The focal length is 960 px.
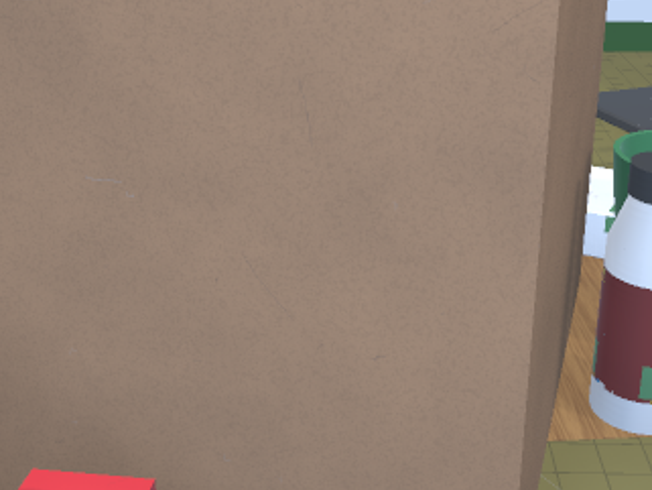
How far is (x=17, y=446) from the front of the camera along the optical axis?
34.3cm

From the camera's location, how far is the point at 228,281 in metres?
0.286

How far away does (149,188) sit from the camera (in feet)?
0.927

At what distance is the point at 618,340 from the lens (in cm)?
39.1

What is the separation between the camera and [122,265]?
0.974 ft

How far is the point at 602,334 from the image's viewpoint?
1.313 feet

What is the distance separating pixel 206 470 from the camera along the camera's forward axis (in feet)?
1.046

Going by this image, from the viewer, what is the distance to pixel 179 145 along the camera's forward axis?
0.896 feet
